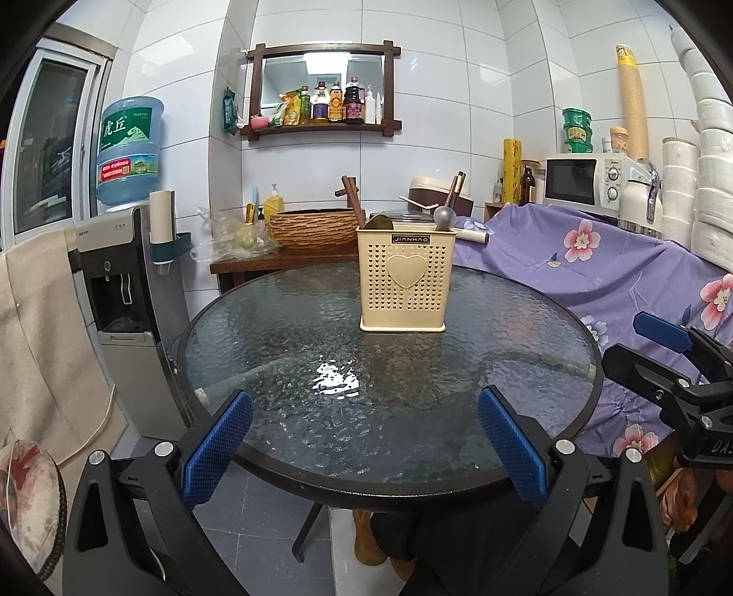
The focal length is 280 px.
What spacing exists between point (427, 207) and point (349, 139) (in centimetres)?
56.8

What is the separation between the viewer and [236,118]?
0.87 m

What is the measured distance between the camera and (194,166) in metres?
0.80

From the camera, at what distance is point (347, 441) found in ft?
0.78

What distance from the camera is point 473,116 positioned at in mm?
1195

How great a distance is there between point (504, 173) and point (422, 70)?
0.71 m

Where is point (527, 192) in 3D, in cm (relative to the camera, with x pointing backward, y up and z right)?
(-106.6, 53.4, 74.7)

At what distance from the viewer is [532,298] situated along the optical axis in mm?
582

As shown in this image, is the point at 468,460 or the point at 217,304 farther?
the point at 217,304

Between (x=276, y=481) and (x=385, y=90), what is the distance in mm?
1525

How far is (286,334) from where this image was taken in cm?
43.1

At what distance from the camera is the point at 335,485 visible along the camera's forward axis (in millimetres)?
187

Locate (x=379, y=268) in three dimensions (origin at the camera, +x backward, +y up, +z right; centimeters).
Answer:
(-39.6, 5.6, 1.9)

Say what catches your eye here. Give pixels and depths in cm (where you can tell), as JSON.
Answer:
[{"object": "woven basket", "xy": [316, 227], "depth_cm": 93.8}, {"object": "grey metal ladle", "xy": [445, 216], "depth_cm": 40.9}, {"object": "round glass table", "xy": [284, 339]}, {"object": "microwave", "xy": [582, 181], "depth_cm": 77.2}, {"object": "dark wooden spoon", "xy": [380, 223], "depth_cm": 41.7}, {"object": "cream perforated utensil holder", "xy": [406, 278], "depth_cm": 40.0}]

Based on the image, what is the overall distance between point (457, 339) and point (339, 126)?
1158 millimetres

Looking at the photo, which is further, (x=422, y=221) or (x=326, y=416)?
(x=422, y=221)

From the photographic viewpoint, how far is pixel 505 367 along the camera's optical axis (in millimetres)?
340

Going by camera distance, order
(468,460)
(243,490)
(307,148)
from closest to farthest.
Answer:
(468,460), (243,490), (307,148)
